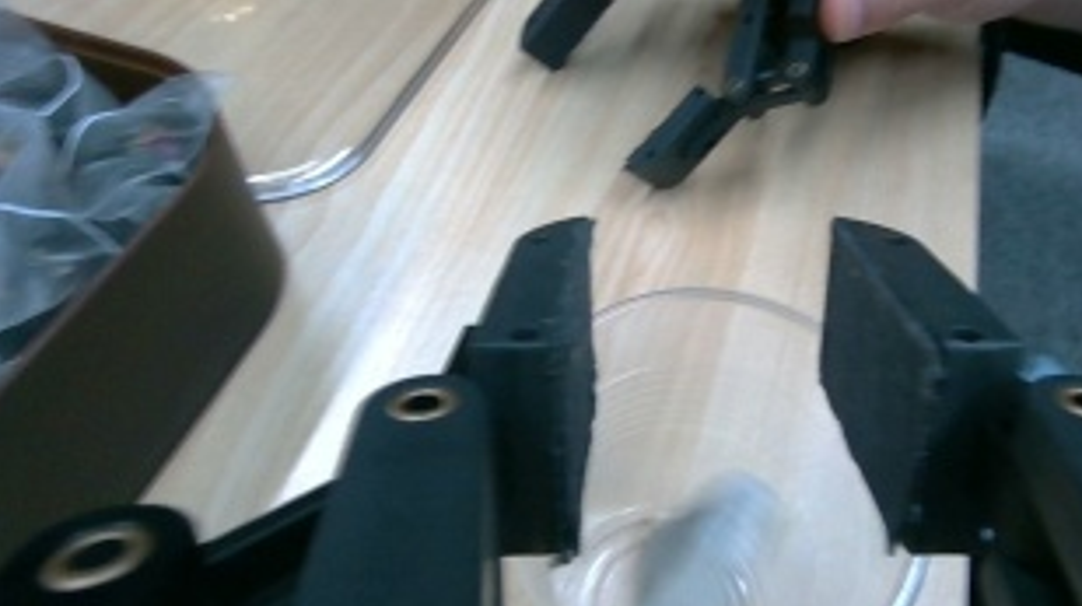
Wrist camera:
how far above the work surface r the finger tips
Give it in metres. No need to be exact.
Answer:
0.11 m
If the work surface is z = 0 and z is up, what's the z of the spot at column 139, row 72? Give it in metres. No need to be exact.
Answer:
0.06 m
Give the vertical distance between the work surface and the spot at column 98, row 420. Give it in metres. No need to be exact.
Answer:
0.03 m
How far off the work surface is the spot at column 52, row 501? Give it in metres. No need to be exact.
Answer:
0.03 m
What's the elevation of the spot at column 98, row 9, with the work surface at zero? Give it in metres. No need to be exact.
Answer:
0.00 m
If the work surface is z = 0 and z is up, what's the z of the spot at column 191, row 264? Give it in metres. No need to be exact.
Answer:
0.04 m
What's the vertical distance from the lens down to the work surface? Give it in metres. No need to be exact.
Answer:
0.21 m
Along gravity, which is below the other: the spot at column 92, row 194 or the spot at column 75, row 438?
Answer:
the spot at column 75, row 438
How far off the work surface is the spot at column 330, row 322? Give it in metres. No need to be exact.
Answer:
0.00 m
